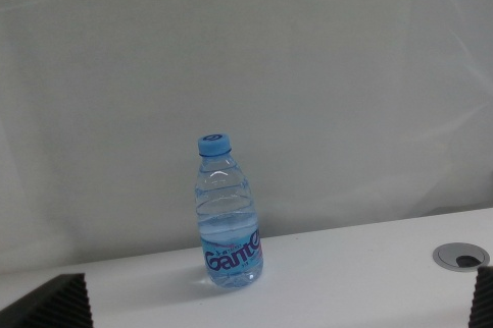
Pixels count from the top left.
The gripper tips — how far from the round grey grommet? Tell me briefly. About 44.2 cm straight-line.
Where does the bottle sit, left or right, with respect to the gripper? Tell me briefly. Hmm, left.
In gripper-forward terms, how far away is the bottle from the tips? Tell me briefly. Around 33.7 cm forward.
